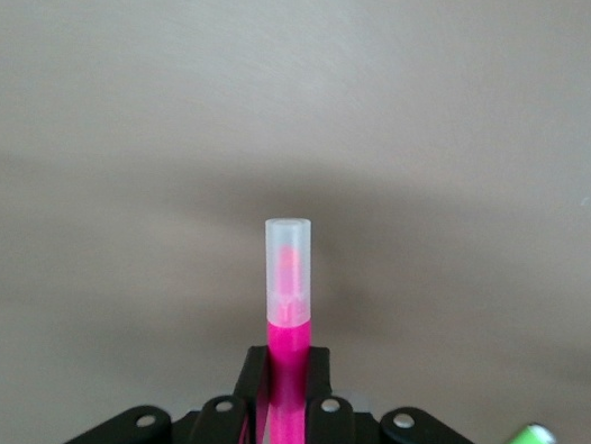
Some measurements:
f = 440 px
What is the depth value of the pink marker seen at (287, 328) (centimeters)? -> ~14.9 cm
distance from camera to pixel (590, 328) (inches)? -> ~10.7 in
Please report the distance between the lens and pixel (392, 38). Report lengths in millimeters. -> ~233 mm
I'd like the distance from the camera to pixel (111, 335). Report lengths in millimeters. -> ~284 mm
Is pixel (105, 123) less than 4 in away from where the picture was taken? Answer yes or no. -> no
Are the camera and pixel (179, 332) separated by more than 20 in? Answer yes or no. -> no
